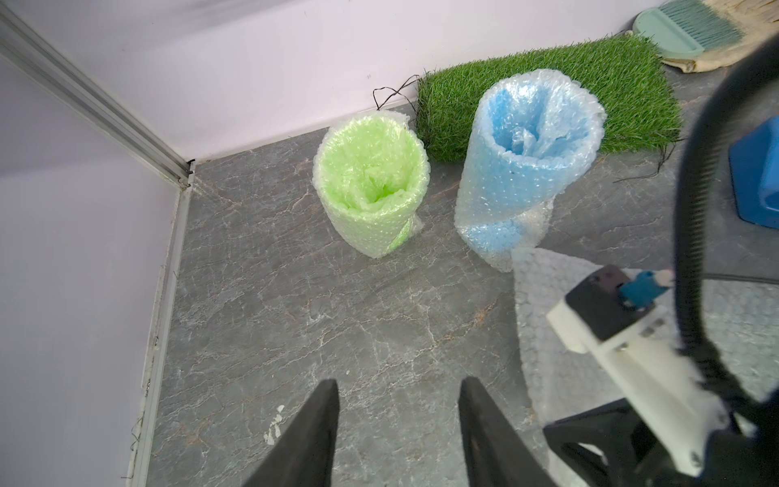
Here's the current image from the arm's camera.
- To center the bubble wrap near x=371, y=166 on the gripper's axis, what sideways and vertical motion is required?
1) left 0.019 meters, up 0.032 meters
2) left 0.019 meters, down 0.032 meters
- 1)
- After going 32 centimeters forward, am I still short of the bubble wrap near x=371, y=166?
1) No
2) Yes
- 1)
